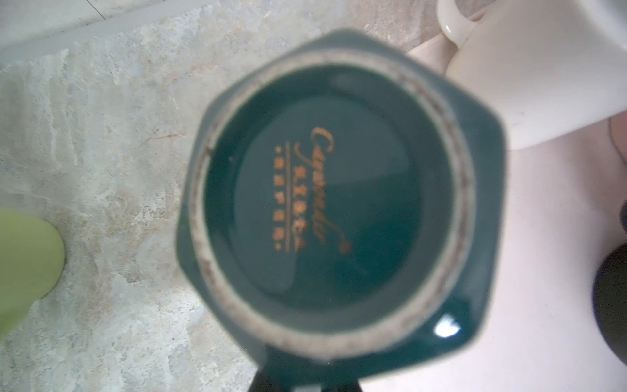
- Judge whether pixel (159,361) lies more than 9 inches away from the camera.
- no
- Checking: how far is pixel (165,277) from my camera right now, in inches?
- 6.1 inches
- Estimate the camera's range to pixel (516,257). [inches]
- 5.6 inches
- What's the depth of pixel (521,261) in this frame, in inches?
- 5.6 inches
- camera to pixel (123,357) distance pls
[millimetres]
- 152 millimetres
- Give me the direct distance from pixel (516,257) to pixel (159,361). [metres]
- 0.247 metres
